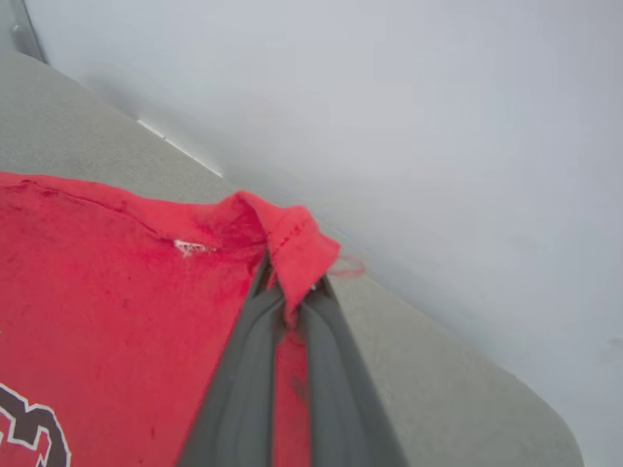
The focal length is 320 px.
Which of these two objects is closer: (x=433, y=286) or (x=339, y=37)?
(x=339, y=37)

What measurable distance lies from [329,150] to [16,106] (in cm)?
46.5

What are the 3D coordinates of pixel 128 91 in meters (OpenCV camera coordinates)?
(-0.406, -0.315, 0.658)

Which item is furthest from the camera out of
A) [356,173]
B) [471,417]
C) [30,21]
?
[30,21]

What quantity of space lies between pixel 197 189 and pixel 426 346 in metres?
0.340

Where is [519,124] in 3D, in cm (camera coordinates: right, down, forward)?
(22.7, -11.9, 35.7)

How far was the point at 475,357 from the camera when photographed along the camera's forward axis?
38.6 centimetres

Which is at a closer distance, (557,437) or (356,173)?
(557,437)

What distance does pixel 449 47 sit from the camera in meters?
0.345

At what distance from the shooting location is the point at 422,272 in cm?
55.1

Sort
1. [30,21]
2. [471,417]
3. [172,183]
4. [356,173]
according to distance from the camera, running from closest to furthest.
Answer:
[471,417], [172,183], [356,173], [30,21]

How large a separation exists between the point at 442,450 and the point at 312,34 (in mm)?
488

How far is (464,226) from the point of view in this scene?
1.514 ft

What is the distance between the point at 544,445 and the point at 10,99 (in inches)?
32.06

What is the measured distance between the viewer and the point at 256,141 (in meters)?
0.559

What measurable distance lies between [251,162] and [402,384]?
1.459 ft

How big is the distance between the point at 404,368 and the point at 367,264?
27.3 centimetres

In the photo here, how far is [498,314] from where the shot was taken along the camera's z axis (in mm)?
523

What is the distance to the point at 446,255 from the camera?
50.6 centimetres

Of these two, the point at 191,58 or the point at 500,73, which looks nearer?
the point at 500,73

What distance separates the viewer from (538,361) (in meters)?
0.538

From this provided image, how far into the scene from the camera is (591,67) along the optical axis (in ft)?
0.986

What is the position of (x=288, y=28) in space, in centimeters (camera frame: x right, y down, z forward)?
(-3.1, -27.5, 41.3)
